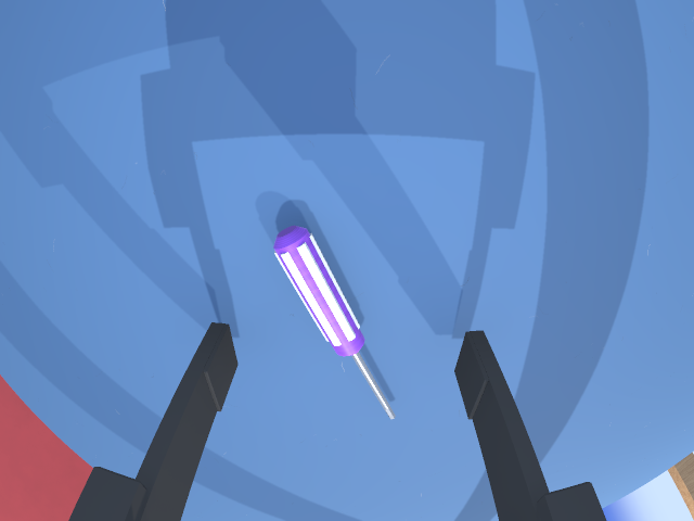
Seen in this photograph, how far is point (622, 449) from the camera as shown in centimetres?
23.8

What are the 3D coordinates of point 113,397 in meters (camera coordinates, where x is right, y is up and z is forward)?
(-0.160, -0.094, 0.182)

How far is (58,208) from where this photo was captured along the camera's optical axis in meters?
0.121

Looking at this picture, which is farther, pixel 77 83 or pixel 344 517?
pixel 344 517

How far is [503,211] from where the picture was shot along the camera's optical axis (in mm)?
124

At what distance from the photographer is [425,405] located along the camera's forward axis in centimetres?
17.5

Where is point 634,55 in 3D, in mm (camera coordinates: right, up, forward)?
(123, 88, 89)

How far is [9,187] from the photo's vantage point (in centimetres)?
11.4

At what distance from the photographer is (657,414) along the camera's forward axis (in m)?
0.212

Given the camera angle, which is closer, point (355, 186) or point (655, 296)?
point (355, 186)

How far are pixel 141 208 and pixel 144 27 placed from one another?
74 mm

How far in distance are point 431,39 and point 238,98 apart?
0.069 meters

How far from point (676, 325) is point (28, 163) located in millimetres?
403

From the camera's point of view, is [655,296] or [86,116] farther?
[655,296]

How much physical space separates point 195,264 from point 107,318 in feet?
0.237

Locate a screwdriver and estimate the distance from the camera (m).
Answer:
(323, 297), 0.125 m

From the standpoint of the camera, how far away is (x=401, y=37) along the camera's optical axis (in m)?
0.096

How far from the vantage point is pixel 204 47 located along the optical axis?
96mm
